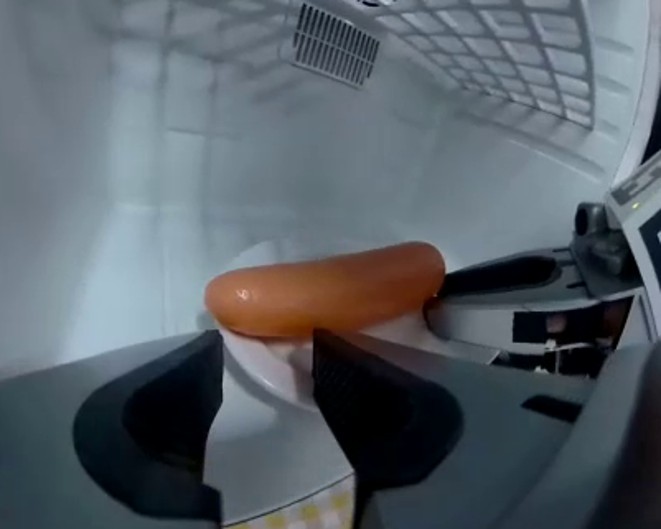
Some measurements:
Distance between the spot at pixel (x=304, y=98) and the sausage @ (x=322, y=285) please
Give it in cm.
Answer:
I get 16.4 cm.
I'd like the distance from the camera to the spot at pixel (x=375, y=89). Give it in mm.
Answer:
Roughly 213 mm from the viewpoint.
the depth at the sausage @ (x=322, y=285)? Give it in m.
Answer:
Somewhere near 0.118 m.
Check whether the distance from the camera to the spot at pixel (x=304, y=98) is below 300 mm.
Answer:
yes
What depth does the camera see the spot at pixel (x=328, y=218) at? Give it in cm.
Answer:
28.1 cm or so.
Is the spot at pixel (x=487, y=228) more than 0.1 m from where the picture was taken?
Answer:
yes
